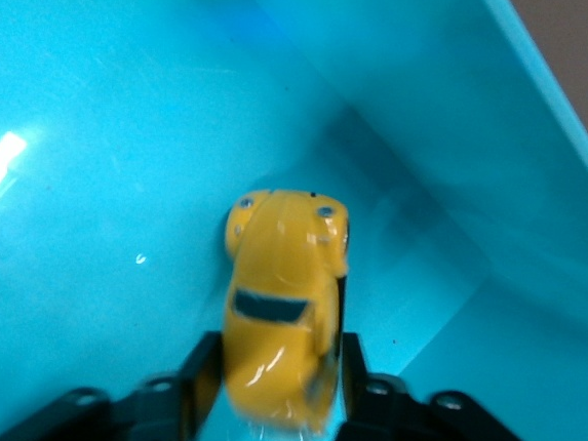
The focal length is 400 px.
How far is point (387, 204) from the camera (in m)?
0.205
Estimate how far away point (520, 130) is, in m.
0.115
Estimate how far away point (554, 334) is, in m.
0.192
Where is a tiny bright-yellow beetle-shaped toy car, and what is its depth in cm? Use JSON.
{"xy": [282, 311], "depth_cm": 13.3}
